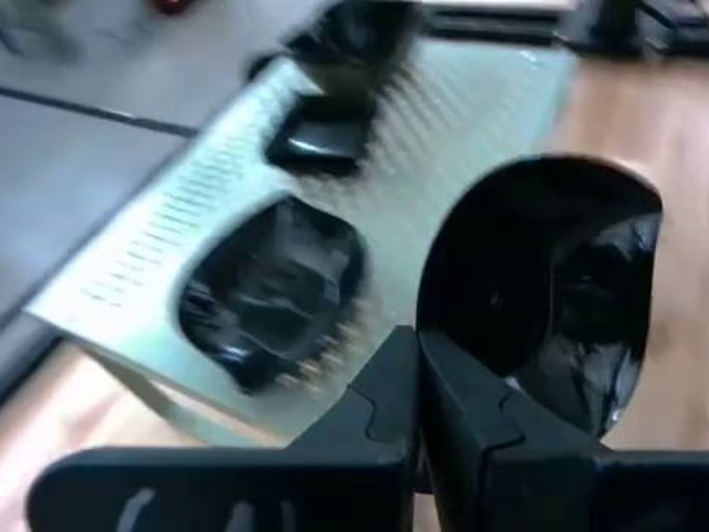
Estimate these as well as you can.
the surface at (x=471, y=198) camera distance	0.119m
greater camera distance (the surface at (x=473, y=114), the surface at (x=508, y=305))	the surface at (x=473, y=114)
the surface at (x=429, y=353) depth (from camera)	0.089m
